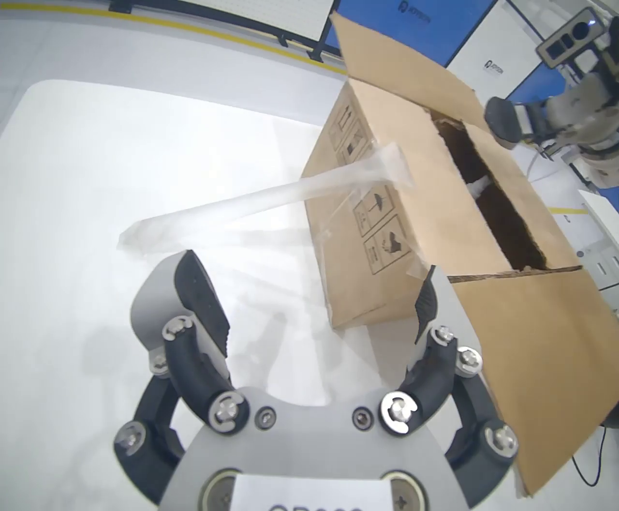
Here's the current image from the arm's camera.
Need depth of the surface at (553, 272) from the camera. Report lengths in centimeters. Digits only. 21.5
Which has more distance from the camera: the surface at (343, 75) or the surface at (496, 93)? surface at (496, 93)
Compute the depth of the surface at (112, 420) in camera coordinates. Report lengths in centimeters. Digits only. 17.1
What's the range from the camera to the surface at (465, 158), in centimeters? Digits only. 32.8
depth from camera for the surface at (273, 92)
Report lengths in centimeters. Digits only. 149.8
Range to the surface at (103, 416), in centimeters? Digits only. 16.9
